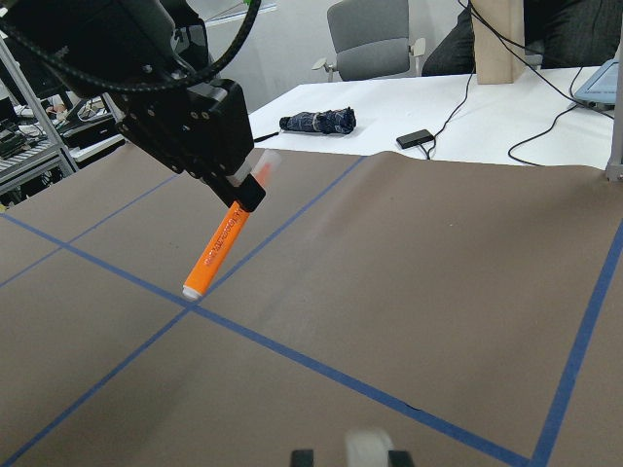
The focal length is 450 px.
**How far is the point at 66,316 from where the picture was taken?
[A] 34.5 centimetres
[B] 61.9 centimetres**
[B]

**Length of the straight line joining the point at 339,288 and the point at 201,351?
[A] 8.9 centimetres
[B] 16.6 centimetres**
[B]

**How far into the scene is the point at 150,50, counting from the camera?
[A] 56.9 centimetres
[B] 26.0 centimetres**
[B]

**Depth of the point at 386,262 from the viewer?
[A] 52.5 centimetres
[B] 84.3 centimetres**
[A]

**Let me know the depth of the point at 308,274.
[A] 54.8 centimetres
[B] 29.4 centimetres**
[A]

